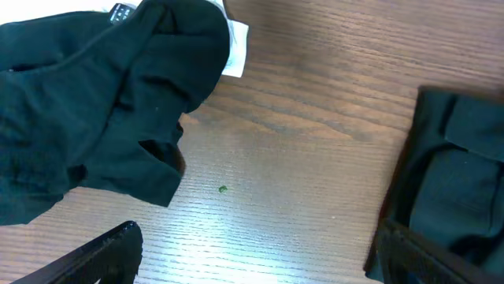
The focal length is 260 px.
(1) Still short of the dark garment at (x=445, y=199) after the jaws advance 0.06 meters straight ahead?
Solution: yes
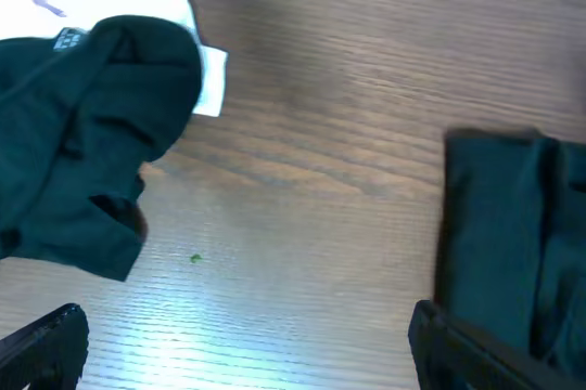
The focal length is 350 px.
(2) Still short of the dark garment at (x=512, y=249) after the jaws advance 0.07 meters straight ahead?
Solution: yes
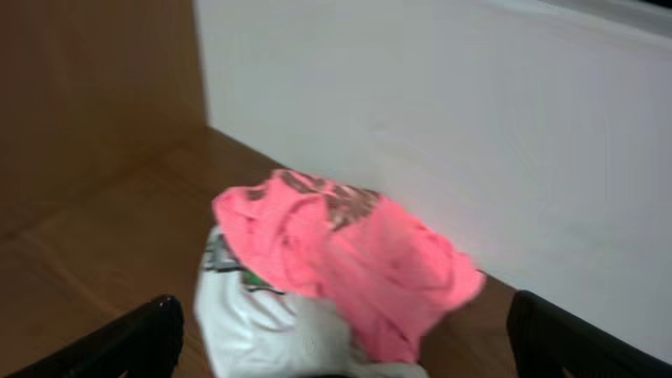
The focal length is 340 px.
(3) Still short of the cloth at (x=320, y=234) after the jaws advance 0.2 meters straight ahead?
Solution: yes
